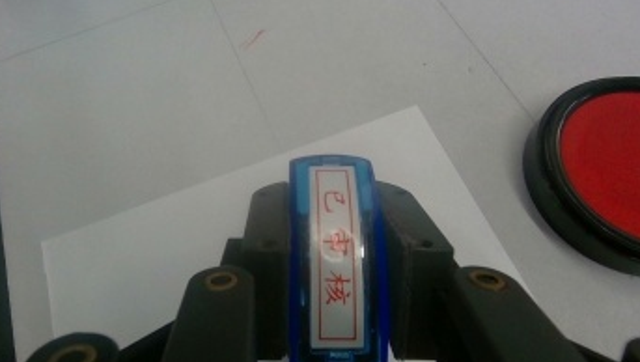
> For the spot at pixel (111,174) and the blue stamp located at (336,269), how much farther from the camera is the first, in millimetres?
~81 mm.
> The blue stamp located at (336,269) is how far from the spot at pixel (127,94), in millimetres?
~138 mm.
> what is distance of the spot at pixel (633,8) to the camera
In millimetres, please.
~181 mm.
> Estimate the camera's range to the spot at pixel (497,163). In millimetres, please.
~152 mm.
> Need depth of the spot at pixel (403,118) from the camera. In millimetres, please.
~160 mm.
